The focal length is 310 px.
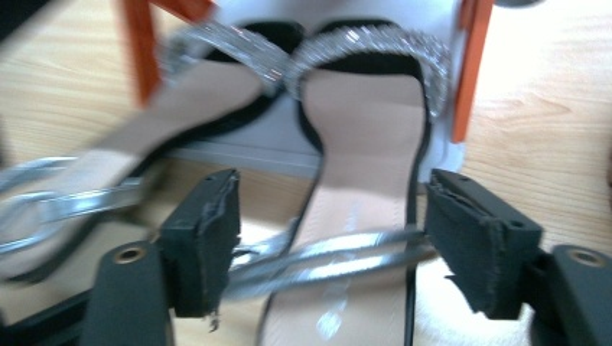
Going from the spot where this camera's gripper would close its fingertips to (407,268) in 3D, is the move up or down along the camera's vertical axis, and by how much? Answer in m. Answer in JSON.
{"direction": "down", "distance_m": 0.028}

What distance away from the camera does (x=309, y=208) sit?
0.460 feet

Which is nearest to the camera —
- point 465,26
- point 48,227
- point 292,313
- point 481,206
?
point 481,206

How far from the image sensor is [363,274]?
0.370 feet

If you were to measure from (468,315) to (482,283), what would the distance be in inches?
3.58

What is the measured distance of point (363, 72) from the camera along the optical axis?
20.5 cm

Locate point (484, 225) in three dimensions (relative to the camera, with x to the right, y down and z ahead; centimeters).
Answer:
(4.0, 1.2, 7.0)

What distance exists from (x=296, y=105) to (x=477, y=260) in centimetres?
15.8

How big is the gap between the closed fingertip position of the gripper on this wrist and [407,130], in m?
0.082

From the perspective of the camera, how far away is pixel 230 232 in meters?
0.085

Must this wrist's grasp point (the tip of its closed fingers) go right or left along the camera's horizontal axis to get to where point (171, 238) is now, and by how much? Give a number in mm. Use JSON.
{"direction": "left", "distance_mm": 37}

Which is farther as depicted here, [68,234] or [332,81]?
[332,81]

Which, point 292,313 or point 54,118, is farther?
point 54,118

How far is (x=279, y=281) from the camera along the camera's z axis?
0.111 meters

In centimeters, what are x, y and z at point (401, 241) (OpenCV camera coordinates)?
(3.2, 2.3, 10.4)

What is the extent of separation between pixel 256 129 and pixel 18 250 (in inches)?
5.57

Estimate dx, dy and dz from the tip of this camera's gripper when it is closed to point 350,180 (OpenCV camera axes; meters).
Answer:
(0.012, -0.002, 0.037)

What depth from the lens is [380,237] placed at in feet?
0.393

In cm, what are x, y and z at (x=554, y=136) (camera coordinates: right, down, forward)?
(14.9, -2.1, 18.5)

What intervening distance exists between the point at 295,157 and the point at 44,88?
29.5 cm

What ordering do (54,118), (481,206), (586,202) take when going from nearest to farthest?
(481,206) → (586,202) → (54,118)

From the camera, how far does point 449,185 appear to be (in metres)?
0.089

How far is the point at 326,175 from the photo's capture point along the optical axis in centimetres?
15.5

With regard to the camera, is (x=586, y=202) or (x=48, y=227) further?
(x=586, y=202)

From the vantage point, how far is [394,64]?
0.200 metres

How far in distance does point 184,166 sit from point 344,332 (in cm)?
16.7

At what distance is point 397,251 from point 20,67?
17.73 inches
